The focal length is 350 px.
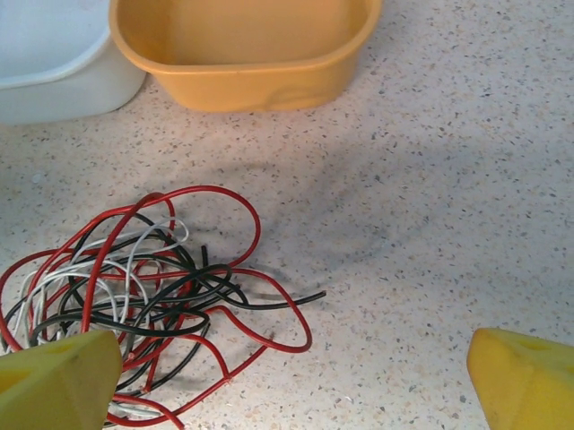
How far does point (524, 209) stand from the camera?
226 millimetres

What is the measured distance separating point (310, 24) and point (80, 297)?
25.6cm

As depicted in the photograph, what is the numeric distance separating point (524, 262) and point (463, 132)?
0.10 meters

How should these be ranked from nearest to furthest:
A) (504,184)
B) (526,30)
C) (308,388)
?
(308,388), (504,184), (526,30)

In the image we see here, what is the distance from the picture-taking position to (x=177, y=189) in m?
0.25

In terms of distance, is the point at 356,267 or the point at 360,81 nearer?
the point at 356,267

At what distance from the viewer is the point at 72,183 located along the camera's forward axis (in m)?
0.26

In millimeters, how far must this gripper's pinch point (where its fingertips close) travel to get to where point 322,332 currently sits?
132

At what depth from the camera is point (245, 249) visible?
236 millimetres

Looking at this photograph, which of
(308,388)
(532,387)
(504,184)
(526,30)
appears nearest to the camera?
(532,387)

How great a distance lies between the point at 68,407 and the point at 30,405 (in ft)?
0.04

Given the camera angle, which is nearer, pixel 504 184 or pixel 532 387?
pixel 532 387

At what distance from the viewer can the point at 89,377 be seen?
0.266 feet

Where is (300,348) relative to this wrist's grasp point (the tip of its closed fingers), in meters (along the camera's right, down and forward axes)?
(0.006, 0.043, 0.116)

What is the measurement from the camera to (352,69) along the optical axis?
23.1cm

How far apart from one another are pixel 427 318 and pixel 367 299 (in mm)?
38

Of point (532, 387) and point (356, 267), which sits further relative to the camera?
point (356, 267)

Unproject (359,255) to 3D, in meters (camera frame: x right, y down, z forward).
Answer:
(0.046, 0.024, 0.228)

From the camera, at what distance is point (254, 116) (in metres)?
0.26

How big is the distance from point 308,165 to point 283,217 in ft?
0.14

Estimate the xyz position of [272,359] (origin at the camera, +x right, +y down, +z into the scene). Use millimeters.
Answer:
(-10, 87, 217)

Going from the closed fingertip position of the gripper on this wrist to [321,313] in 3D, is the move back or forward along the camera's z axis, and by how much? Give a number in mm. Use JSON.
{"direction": "forward", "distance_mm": 128}

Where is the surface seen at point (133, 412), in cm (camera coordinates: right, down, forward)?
(-9.4, 11.8, 21.1)

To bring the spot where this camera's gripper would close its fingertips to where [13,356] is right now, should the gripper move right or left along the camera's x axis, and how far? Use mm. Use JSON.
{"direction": "left", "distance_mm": 61}

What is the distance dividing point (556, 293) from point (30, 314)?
0.33m

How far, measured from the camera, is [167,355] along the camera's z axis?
223 millimetres

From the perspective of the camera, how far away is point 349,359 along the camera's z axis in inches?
8.38
